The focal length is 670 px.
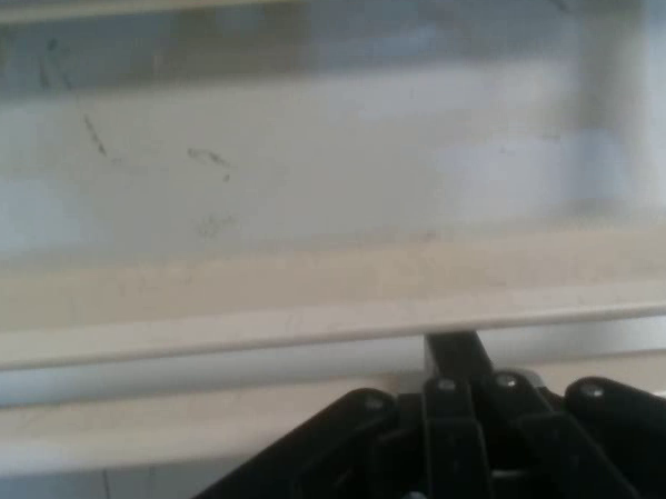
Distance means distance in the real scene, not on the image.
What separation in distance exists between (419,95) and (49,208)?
0.690 ft

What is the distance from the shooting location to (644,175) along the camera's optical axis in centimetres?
36.7

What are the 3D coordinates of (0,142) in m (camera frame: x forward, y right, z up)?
(0.370, -0.181, 0.058)

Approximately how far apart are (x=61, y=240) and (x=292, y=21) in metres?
0.176

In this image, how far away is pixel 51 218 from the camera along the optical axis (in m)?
0.360

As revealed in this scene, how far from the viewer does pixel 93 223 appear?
35.9 cm

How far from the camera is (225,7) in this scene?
0.386 m

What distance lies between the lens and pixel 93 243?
1.169 feet

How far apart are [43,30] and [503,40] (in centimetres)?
25.9

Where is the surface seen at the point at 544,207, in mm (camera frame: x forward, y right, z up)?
(362, 113, 23)

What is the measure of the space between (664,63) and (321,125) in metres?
0.195

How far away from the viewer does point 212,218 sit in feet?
1.177

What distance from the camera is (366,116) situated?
0.372 m

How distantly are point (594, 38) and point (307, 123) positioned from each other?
0.555 feet

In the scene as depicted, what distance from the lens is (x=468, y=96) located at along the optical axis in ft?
1.234

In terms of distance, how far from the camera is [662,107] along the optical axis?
375 mm

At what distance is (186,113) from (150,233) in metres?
0.070

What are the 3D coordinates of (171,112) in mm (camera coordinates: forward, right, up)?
(372, -89, 76)
